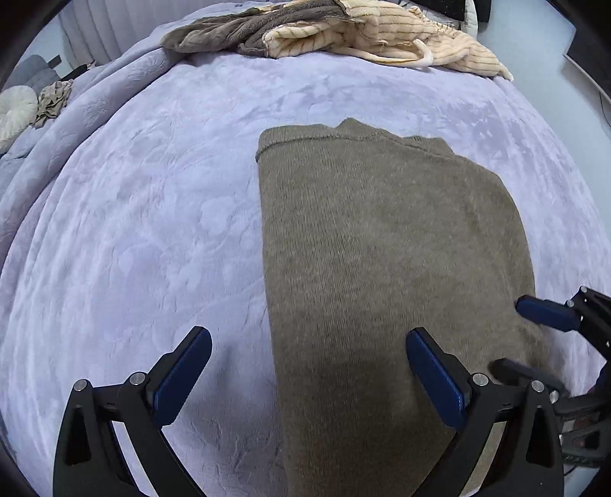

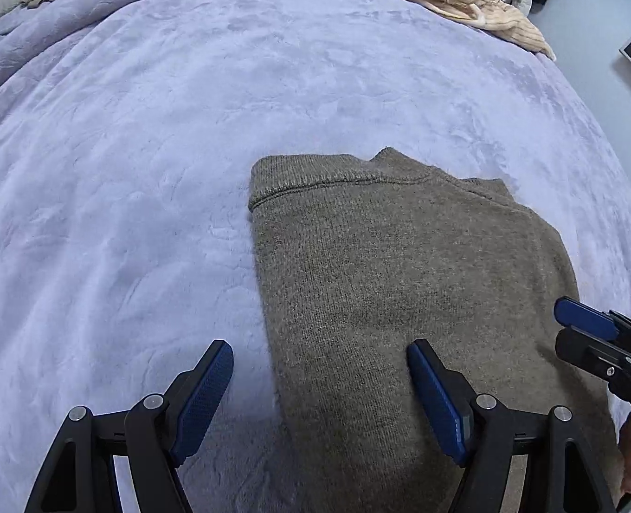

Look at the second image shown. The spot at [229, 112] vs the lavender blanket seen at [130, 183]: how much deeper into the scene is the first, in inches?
1.3 in.
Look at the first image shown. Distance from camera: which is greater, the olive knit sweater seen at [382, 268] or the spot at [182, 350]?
The olive knit sweater seen at [382, 268].
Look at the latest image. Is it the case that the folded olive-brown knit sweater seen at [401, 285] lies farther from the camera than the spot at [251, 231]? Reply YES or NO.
NO.
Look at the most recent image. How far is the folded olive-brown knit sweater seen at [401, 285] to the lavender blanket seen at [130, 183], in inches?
6.3 in.
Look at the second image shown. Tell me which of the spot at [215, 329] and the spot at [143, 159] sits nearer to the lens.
The spot at [215, 329].
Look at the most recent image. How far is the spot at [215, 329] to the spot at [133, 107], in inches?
7.0 in.
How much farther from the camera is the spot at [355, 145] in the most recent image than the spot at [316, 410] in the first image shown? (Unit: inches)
3.4 in.
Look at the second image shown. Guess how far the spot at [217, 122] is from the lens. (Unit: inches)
6.7 in.
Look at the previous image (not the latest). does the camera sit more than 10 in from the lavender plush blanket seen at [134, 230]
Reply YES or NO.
NO.
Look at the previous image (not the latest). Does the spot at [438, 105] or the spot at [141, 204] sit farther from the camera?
The spot at [438, 105].
